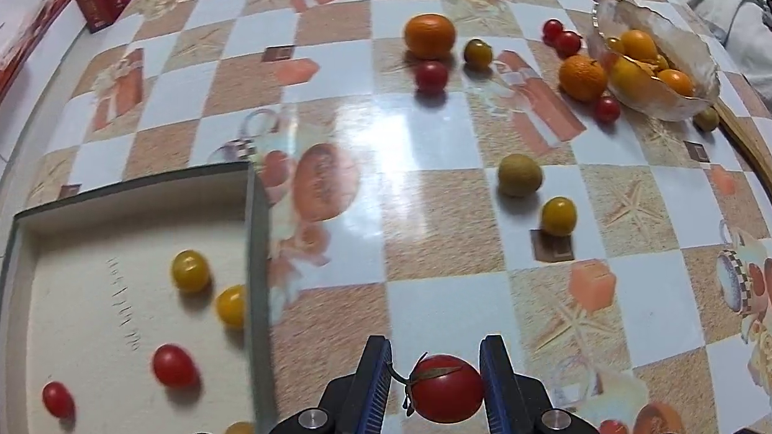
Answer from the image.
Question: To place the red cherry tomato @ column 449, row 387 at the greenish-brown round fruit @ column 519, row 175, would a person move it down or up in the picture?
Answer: up

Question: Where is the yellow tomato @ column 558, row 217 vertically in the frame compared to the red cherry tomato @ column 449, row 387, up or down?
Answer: up

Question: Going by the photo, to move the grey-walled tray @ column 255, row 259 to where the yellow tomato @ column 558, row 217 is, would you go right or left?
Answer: right

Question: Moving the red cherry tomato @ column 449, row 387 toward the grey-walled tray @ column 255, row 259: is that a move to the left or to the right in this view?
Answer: left

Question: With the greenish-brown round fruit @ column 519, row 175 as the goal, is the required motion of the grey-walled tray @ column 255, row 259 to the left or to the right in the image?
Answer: right

